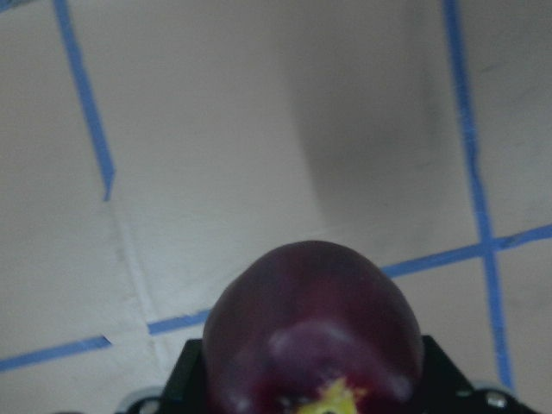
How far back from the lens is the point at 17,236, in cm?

29.1 centimetres

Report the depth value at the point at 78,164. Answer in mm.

282 millimetres

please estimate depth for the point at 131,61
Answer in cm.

27.0 centimetres

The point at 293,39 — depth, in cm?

26.8 centimetres

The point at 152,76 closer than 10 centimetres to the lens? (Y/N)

N

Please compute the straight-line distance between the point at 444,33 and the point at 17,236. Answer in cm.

33.2 centimetres

